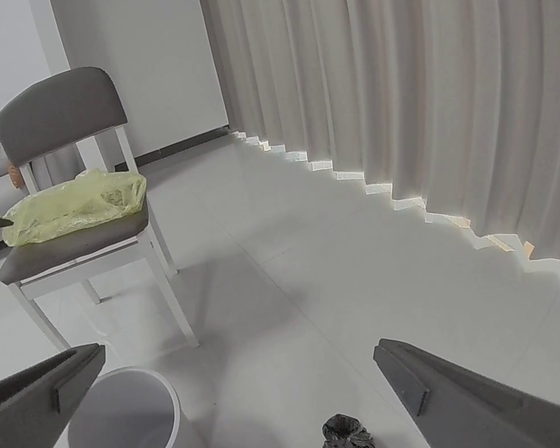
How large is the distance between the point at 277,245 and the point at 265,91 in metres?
1.126

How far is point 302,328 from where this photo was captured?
0.822 m

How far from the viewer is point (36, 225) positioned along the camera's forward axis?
1.727ft

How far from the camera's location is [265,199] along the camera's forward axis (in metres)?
1.497

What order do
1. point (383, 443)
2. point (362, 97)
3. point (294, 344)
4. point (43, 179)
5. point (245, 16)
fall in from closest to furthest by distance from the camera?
1. point (383, 443)
2. point (294, 344)
3. point (362, 97)
4. point (43, 179)
5. point (245, 16)

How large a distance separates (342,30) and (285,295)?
1113mm

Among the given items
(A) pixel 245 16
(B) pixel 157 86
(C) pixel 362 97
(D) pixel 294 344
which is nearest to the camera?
(D) pixel 294 344

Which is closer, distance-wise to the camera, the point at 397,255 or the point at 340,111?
the point at 397,255

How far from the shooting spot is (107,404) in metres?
0.489

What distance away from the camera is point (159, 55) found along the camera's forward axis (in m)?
2.002

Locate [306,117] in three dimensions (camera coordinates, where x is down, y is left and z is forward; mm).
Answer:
(-582, -152, 1566)

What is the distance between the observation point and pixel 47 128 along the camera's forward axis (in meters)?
0.655

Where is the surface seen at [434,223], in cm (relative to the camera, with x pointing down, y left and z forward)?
(0.4, -60.8, 110.4)

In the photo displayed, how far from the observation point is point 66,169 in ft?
4.730

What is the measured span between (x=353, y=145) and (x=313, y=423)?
3.957 feet

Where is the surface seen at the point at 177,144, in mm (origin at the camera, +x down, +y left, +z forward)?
(-696, 889, 2400)

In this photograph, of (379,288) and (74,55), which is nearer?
(379,288)

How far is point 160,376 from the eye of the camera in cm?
48.8

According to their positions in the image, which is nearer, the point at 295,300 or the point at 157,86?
the point at 295,300

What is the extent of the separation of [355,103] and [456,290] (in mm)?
909

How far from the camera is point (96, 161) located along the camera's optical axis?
4.992 ft

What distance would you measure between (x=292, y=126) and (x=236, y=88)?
724 mm

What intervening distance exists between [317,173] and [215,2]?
1506 mm
